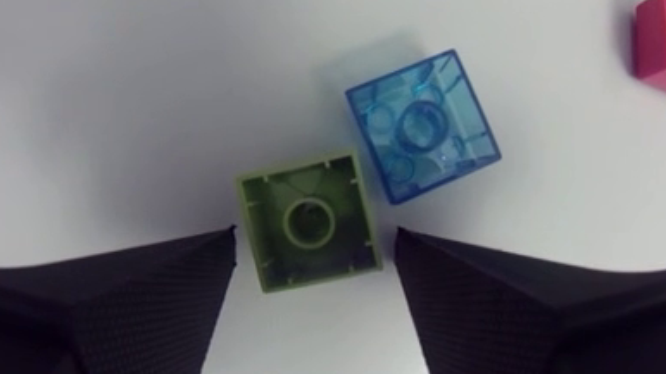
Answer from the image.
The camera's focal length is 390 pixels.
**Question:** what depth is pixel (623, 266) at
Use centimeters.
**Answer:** 11.3 centimeters

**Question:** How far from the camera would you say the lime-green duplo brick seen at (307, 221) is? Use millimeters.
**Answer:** 103 millimeters

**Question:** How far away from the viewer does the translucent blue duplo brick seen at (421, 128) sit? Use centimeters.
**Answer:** 9.7 centimeters

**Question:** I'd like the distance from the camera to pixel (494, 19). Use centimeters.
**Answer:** 11.5 centimeters

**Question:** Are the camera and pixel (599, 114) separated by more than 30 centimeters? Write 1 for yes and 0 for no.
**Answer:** 0

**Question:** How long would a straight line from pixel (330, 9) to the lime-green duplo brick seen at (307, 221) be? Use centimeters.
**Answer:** 6.9 centimeters

